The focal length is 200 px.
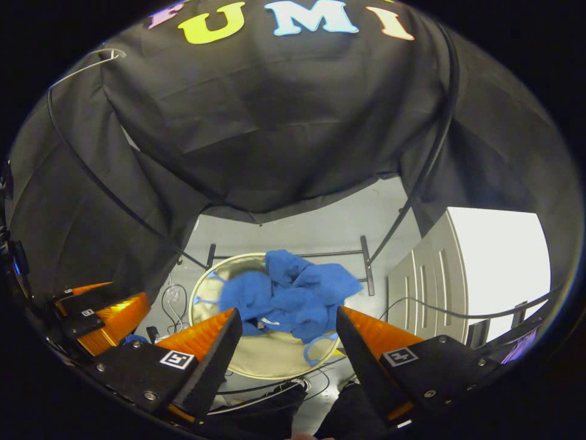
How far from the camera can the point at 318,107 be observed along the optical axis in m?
0.716

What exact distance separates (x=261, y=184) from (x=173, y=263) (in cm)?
74.7

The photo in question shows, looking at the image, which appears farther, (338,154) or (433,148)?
(338,154)

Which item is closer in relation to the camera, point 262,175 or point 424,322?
point 424,322

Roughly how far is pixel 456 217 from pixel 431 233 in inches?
4.61

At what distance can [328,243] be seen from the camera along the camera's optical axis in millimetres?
997

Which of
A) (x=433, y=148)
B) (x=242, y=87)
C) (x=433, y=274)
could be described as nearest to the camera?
(x=433, y=148)

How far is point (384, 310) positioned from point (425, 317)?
0.404 meters

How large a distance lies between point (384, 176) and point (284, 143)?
740 mm

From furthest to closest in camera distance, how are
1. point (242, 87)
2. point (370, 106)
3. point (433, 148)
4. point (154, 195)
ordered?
1. point (154, 195)
2. point (370, 106)
3. point (242, 87)
4. point (433, 148)

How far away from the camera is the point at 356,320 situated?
124 millimetres

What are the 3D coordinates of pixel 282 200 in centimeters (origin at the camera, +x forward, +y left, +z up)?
(107.9, 5.5, 12.5)

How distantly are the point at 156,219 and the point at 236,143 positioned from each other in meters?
0.617

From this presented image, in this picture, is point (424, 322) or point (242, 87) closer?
point (424, 322)

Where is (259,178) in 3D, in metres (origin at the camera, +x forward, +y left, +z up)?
(0.970, 0.172, 0.243)

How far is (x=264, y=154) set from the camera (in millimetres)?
878

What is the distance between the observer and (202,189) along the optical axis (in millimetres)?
1022

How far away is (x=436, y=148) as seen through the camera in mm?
341

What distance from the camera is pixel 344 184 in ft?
3.663

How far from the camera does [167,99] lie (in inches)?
22.95

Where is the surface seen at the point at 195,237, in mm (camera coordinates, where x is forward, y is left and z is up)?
(1064, 585, -116)

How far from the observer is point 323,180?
1.050 m

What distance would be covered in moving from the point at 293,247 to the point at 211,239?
474 mm
